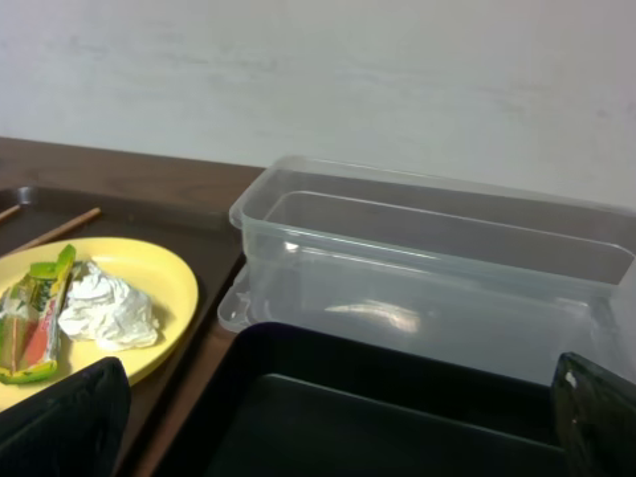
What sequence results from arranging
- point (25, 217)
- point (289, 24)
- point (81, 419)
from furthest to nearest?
point (289, 24) → point (25, 217) → point (81, 419)

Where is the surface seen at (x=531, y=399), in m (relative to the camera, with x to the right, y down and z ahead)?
(0.128, 0.096, 0.252)

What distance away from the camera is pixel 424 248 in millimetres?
394

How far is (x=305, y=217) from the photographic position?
38.9cm

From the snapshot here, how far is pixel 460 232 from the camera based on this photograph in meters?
0.380

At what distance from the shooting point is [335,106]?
55.7 centimetres

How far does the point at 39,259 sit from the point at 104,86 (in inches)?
12.37

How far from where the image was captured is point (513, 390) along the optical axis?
25.3 cm

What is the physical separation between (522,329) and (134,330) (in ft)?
0.874

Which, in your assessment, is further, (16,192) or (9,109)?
(9,109)

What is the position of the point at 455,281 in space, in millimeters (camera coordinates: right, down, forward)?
(89, 28, 275)

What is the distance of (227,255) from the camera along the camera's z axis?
42.3 centimetres

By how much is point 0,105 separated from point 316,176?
54.4cm

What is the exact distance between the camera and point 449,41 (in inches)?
19.60

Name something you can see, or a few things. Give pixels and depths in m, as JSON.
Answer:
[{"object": "white crumpled scrap", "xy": [104, 312], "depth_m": 0.295}]

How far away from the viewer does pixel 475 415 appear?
10.50 inches

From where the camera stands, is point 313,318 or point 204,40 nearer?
point 313,318

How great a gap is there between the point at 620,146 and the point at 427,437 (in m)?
0.478
